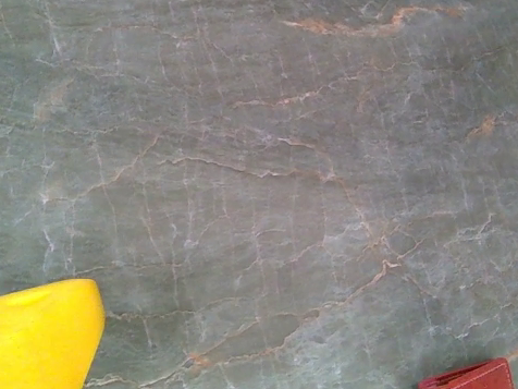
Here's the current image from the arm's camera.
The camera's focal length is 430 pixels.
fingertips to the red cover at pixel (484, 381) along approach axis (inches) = 4.2
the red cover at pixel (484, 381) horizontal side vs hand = right
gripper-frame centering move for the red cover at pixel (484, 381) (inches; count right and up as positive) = [4.4, -7.1]
